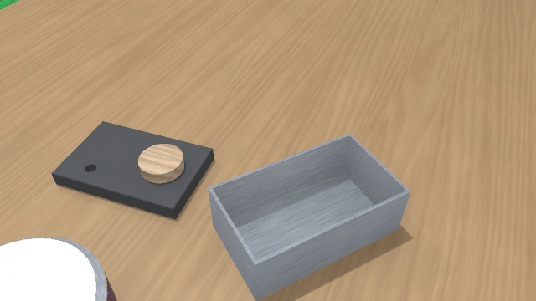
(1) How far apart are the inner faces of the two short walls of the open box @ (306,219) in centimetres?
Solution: 9.8 centimeters
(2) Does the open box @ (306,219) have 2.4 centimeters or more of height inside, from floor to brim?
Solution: Yes
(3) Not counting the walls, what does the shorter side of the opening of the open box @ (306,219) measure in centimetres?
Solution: 5.5 centimeters
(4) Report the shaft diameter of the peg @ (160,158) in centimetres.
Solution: 3.0 centimeters
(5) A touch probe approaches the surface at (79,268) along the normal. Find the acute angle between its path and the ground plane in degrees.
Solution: 90°
